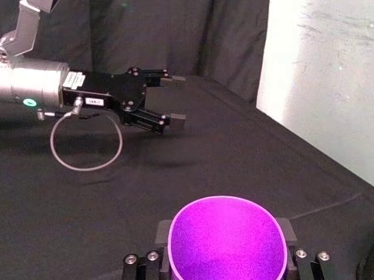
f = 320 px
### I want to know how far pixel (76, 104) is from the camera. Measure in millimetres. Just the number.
378

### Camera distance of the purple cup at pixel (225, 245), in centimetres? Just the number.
17.0

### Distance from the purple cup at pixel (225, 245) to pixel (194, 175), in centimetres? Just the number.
27.6

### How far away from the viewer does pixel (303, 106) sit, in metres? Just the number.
0.961

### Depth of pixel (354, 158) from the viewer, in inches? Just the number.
31.5

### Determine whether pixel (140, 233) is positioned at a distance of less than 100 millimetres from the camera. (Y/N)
N

